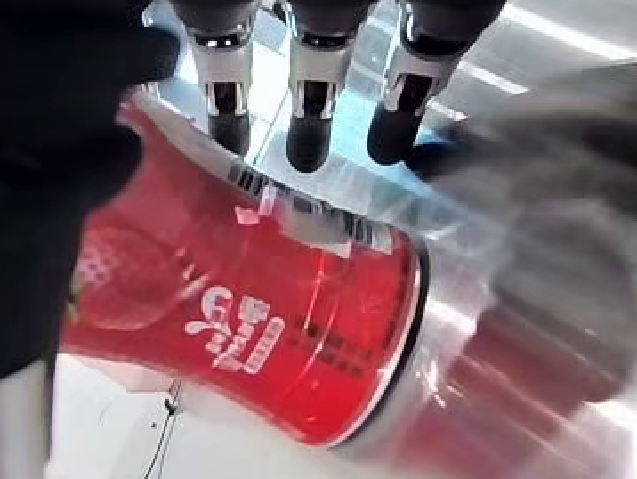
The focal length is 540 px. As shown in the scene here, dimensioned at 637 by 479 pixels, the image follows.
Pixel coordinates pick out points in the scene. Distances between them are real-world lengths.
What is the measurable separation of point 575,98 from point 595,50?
0.52 inches

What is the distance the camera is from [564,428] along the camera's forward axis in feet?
0.441

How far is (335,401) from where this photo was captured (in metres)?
0.141

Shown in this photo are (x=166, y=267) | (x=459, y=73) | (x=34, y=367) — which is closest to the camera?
(x=34, y=367)

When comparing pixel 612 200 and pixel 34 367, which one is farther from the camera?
pixel 612 200

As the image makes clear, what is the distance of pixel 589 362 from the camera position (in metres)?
0.135

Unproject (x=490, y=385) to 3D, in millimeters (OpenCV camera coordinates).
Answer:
(44, 38, 150)

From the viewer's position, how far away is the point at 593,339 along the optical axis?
13.6cm

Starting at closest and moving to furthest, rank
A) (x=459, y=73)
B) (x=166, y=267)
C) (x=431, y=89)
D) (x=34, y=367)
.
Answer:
(x=34, y=367) < (x=166, y=267) < (x=431, y=89) < (x=459, y=73)

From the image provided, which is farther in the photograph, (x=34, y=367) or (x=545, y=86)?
(x=545, y=86)

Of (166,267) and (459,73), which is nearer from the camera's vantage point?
(166,267)

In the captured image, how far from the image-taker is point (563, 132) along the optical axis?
0.157 m

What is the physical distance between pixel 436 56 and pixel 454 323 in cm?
7.4

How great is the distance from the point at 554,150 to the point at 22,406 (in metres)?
0.145

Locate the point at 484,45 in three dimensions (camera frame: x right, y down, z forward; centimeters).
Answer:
(5.2, -6.3, 18.7)

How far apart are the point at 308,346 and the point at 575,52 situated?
0.355 ft

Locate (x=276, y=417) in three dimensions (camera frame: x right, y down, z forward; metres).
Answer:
(-0.011, 0.048, 0.144)

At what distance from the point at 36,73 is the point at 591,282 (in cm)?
13.2

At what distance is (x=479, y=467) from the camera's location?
0.476ft

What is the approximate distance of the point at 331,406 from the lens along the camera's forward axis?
141 mm

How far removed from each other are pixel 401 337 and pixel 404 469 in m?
0.044

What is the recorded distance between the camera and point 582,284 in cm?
14.2

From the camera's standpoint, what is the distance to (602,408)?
0.130 meters
